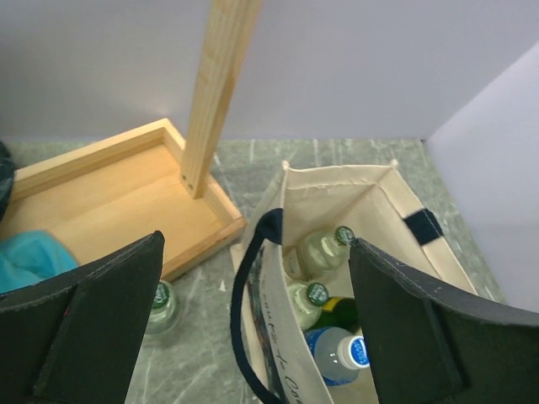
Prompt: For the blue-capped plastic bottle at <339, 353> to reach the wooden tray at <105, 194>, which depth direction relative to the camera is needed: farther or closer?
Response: farther

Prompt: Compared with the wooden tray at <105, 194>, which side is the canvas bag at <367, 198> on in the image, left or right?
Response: right

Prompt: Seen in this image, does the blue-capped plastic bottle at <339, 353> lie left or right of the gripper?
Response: right

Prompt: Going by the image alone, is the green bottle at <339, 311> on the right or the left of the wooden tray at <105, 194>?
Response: right

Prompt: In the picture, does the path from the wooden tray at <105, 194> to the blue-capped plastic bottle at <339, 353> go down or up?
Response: down

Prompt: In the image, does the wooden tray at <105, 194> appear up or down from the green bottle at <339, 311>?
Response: up

